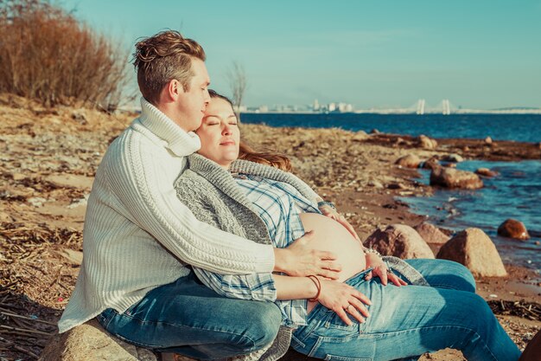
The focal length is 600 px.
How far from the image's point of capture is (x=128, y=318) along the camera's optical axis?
9.16 ft

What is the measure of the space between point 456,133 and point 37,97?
39059 millimetres

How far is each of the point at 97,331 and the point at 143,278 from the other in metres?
0.35

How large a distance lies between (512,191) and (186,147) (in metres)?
12.8

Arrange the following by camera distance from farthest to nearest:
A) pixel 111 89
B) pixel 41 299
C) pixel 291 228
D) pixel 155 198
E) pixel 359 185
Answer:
1. pixel 111 89
2. pixel 359 185
3. pixel 41 299
4. pixel 291 228
5. pixel 155 198

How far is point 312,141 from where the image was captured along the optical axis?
20891 millimetres

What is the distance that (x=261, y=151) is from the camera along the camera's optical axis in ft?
12.5

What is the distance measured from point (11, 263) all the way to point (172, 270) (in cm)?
192

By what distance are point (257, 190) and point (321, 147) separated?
1591 centimetres

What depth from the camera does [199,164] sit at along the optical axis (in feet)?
10.00

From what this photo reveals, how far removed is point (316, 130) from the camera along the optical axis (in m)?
25.8

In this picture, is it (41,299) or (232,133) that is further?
(41,299)

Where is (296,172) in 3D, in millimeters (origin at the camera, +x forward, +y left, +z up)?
(12312, -545, 161)

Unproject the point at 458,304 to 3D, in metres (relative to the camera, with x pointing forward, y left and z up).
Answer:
(2.85, -0.90, -0.59)

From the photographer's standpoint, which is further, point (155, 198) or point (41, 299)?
point (41, 299)

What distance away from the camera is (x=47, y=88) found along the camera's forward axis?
17406 mm

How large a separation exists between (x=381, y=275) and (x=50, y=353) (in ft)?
5.51

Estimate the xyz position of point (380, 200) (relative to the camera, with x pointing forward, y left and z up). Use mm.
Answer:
(10477, -1939, -350)

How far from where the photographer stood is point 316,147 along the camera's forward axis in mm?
18672

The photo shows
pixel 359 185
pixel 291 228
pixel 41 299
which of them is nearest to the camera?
pixel 291 228

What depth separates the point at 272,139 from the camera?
783 inches

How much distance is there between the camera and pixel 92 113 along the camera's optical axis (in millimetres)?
16734
